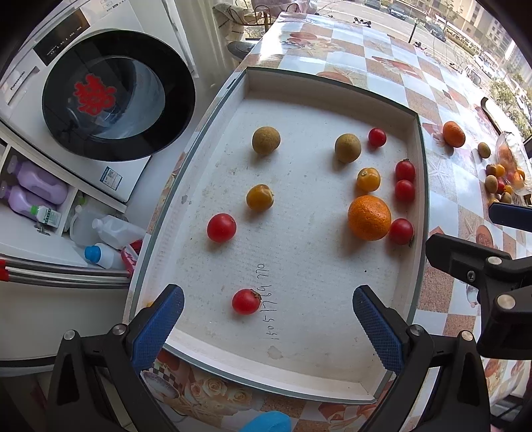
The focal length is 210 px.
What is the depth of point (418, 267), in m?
0.129
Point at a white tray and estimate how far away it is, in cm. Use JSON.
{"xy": [305, 345], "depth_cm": 14.5}
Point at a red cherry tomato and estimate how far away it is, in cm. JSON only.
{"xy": [222, 225], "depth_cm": 15.5}
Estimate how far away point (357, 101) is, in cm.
18.7
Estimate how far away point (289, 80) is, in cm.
19.3
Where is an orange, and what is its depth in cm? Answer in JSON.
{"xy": [368, 213], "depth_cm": 13.8}
